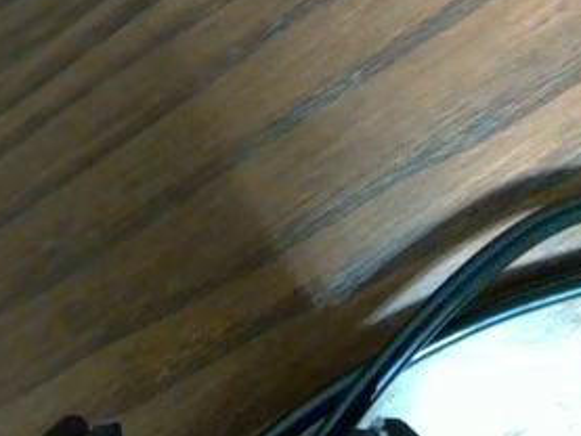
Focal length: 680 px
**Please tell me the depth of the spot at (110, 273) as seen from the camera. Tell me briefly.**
The spot at (110, 273) sits 104 millimetres from the camera.

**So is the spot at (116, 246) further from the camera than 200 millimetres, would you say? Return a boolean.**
False

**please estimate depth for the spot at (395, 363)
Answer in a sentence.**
The image puts the spot at (395, 363) at a depth of 105 millimetres.

